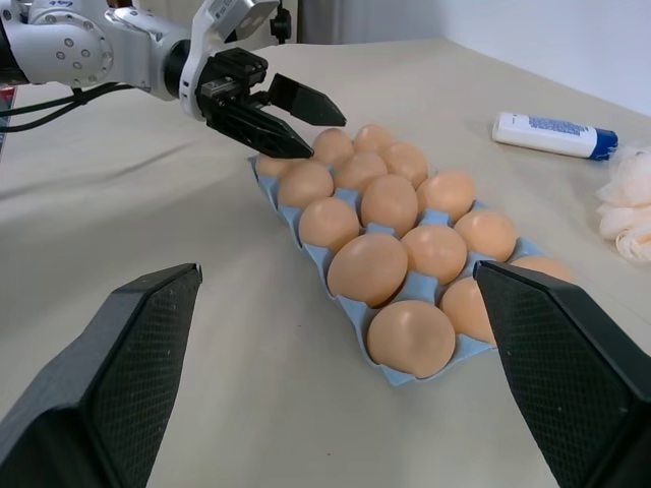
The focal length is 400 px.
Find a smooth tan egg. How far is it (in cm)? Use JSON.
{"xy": [390, 202], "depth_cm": 29.2}
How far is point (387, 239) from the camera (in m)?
0.251
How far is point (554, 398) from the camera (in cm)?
7.0
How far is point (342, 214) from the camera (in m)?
0.276
